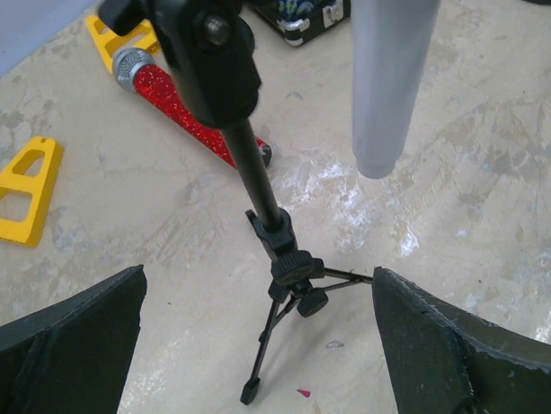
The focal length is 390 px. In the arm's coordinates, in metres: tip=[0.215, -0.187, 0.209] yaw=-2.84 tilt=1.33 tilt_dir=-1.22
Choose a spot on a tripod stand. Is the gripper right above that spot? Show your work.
Tripod stand: pixel (202, 33)
Going straight down, the gripper lands at: (306, 352)
Offset right in the image ≈ 0.005 m (as if seen from straight overhead; perspective puts the point's pixel left of the landing spot)
Offset up in the image ≈ 0.027 m
Image right, in the arm's axes = (cos(yaw), sin(yaw)) = (cos(-2.84), sin(-2.84)) = (-0.955, -0.297)
Image up, in the arm's axes = (-sin(yaw), cos(yaw)) = (0.297, -0.955)
Move = offset right * image right + offset up * image up = 0.005 * (-0.955, -0.297) + 0.027 * (0.297, -0.955) = (0.003, -0.027) m
New position = tip + move = (0.215, -0.187) + (0.003, -0.027) = (0.218, -0.214) m
Distance to move = sqrt(0.003^2 + (-0.027)^2) = 0.027 m
Lined up (within 0.02 m)? 0.027 >= 0.02, so no
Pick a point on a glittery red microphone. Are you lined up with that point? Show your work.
Glittery red microphone: pixel (145, 79)
Going straight down, the gripper lands at: (306, 352)
Offset right in the image ≈ -0.167 m
Offset up in the image ≈ 0.284 m
Image right, in the arm's axes = (cos(yaw), sin(yaw)) = (cos(-2.84), sin(-2.84)) = (-0.955, -0.297)
Image up, in the arm's axes = (-sin(yaw), cos(yaw)) = (0.297, -0.955)
Move = offset right * image right + offset up * image up = -0.167 * (-0.955, -0.297) + 0.284 * (0.297, -0.955) = (0.244, -0.222) m
New position = tip + move = (0.215, -0.187) + (0.244, -0.222) = (0.459, -0.409) m
Distance to move = sqrt(0.244^2 + (-0.222)^2) = 0.330 m
Lined up (within 0.02 m)? 0.330 >= 0.02, so no
